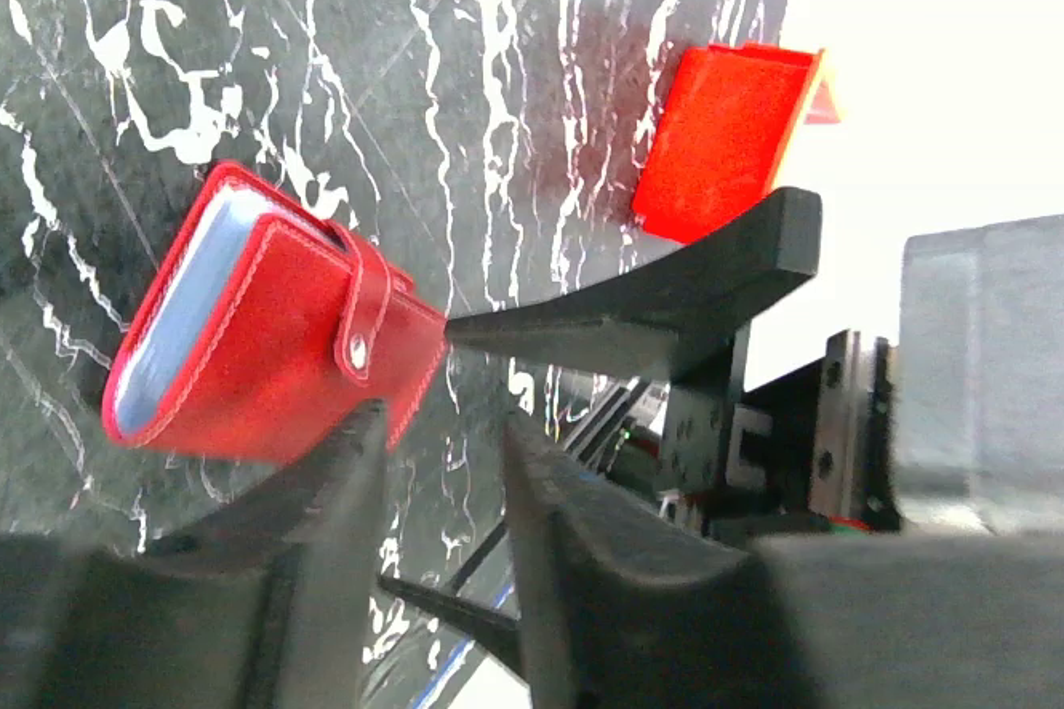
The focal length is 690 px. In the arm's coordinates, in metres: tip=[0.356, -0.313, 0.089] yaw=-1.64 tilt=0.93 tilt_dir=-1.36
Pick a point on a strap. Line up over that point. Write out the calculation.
Strap: pixel (372, 276)
Spot straight below the gripper: (287, 329)
Error right in the image ≈ 0.027 m
Error up in the image ≈ 0.004 m
Image right, in the arm's axes = (cos(yaw), sin(yaw)) = (cos(-1.64), sin(-1.64)) = (-0.069, -0.998)
Image up, in the arm's axes = (-sin(yaw), cos(yaw)) = (0.998, -0.069)
Move = error right * image right + error up * image up = 0.027 * (-0.069, -0.998) + 0.004 * (0.998, -0.069) = (0.002, -0.027) m
Target = tip + move = (0.356, -0.313) + (0.002, -0.027) = (0.358, -0.340) m
Length of the move = sqrt(0.002^2 + (-0.027)^2) = 0.027 m
Lined up before moving (within 0.02 m)? 0.027 >= 0.02, so no
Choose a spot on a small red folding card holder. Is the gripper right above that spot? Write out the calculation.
Small red folding card holder: pixel (320, 340)
Spot straight below the gripper: (287, 329)
Error right in the image ≈ 0.010 m
Error up in the image ≈ -0.009 m
Image right, in the arm's axes = (cos(yaw), sin(yaw)) = (cos(-1.64), sin(-1.64)) = (-0.069, -0.998)
Image up, in the arm's axes = (-sin(yaw), cos(yaw)) = (0.998, -0.069)
Move = error right * image right + error up * image up = 0.010 * (-0.069, -0.998) + (-0.009) * (0.998, -0.069) = (-0.010, -0.009) m
Target = tip + move = (0.356, -0.313) + (-0.010, -0.009) = (0.346, -0.322) m
Length of the move = sqrt((-0.010)^2 + (-0.009)^2) = 0.013 m
Lined up (within 0.02 m)? 0.013 < 0.02, so yes
